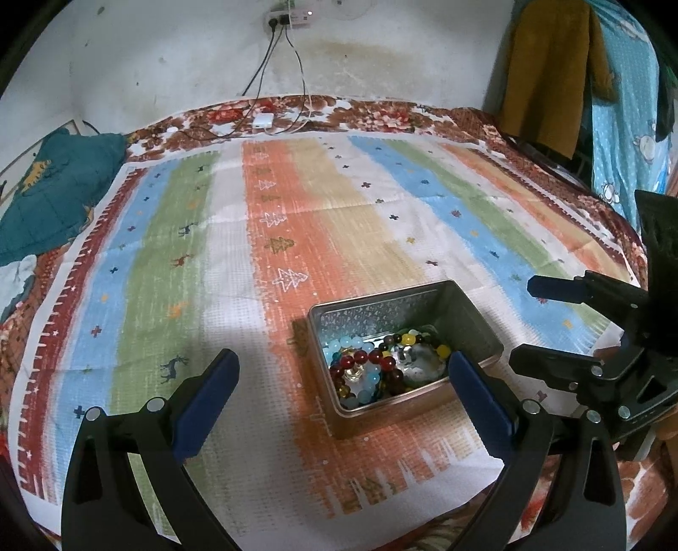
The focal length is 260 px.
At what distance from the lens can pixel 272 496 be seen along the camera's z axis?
14.0cm

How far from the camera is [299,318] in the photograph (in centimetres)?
26.7

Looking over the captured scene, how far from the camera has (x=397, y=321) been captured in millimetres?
250

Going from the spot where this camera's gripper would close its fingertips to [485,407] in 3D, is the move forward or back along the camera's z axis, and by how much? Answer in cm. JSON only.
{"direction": "back", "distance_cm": 5.8}

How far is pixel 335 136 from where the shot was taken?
2.366ft

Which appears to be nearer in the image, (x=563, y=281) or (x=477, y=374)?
(x=477, y=374)

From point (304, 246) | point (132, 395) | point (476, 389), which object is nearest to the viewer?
point (476, 389)

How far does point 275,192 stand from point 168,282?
26.0cm

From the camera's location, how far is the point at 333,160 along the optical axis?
57.7cm

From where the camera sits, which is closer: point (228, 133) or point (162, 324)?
point (162, 324)

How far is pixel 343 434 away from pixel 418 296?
0.453 ft

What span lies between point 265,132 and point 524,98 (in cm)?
122.5

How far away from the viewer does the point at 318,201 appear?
0.440m

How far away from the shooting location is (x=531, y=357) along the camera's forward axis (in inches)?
3.93

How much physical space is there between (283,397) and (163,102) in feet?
3.809

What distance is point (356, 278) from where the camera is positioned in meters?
0.317

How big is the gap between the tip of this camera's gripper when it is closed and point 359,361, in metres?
0.102

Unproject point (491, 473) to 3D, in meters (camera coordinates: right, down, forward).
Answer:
(0.129, 0.169, 0.153)

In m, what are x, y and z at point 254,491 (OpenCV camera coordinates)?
(-0.068, 0.159, 0.140)

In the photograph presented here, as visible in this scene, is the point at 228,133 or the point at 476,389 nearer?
the point at 476,389

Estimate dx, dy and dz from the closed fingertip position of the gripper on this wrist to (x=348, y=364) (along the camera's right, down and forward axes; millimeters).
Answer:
(4, 40, 92)

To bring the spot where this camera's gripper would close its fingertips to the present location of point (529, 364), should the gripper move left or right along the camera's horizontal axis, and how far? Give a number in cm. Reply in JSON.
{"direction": "right", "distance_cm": 9.3}

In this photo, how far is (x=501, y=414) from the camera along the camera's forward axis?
0.204 feet

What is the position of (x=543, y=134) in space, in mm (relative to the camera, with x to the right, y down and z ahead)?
(912, -668, 786)

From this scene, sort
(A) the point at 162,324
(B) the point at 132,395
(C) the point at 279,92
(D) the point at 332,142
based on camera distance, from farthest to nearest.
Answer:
1. (C) the point at 279,92
2. (D) the point at 332,142
3. (A) the point at 162,324
4. (B) the point at 132,395

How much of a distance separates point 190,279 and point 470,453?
359 millimetres

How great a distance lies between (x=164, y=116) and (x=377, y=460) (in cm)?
124.6
